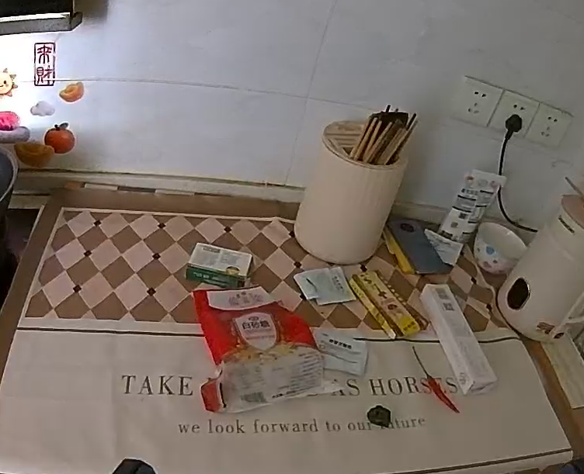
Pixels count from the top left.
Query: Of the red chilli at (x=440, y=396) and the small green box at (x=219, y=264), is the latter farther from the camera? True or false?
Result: True
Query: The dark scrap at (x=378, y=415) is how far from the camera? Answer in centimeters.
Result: 57.1 cm
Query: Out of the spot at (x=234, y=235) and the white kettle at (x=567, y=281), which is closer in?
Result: The white kettle at (x=567, y=281)
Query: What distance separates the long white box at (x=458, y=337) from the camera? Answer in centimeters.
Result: 68.3 cm
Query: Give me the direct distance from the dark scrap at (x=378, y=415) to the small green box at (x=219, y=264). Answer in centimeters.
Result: 34.2 cm
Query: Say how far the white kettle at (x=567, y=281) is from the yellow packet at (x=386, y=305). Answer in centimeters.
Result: 30.6 cm
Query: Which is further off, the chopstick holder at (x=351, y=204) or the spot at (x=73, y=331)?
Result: The chopstick holder at (x=351, y=204)
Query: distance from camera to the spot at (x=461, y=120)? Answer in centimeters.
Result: 82.7 cm
